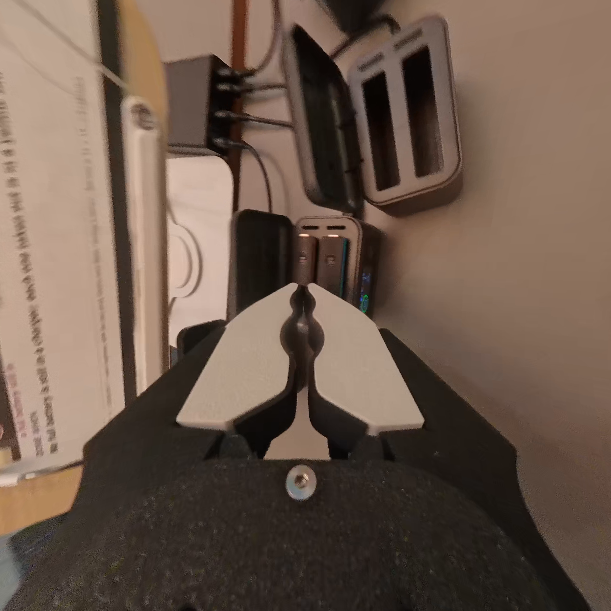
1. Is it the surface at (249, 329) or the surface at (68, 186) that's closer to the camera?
The surface at (249, 329).
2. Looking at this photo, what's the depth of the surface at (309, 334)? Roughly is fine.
0.10 metres.
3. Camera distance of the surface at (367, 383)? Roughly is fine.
0.07 metres.
